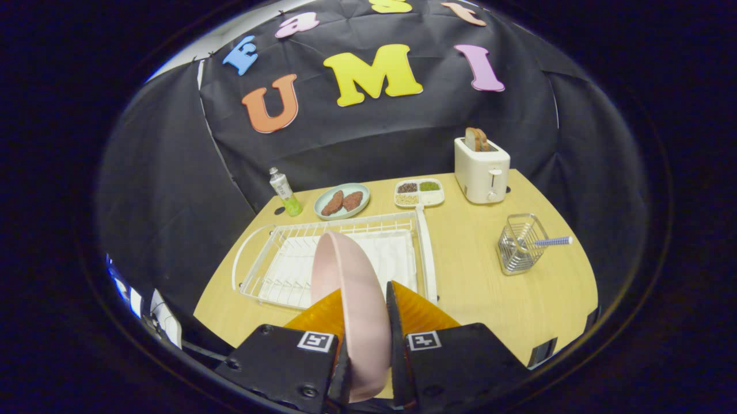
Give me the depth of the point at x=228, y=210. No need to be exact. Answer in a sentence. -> The camera is separated from the point at x=228, y=210 by 84 cm.
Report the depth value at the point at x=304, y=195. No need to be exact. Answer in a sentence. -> The z-distance from the camera to the point at x=304, y=195 is 85 cm.
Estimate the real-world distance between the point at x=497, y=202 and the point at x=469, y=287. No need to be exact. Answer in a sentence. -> The actual distance between the point at x=497, y=202 and the point at x=469, y=287 is close to 36 cm.
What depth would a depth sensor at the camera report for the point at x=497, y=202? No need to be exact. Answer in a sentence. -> The depth at the point at x=497, y=202 is 50 cm.
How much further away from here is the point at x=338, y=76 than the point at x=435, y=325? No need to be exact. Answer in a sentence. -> The distance from the camera to the point at x=338, y=76 minus the distance to the point at x=435, y=325 comes out to 48 cm.
